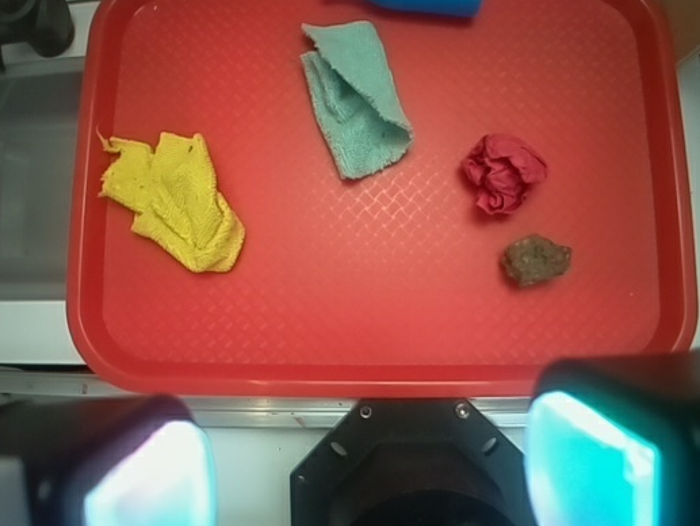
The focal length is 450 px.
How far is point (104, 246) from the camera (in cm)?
29.2
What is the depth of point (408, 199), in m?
0.30
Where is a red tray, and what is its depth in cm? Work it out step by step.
Pixel: (123, 343)
Edge pixels: (75, 174), (685, 174)
Apparent size = 685 − 75 = 610 px
Actual size ≈ 40.9 cm
Depth = focal length × actual size / apparent size = 450 × 40.9 / 610 = 30.2 cm
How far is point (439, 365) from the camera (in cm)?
28.7
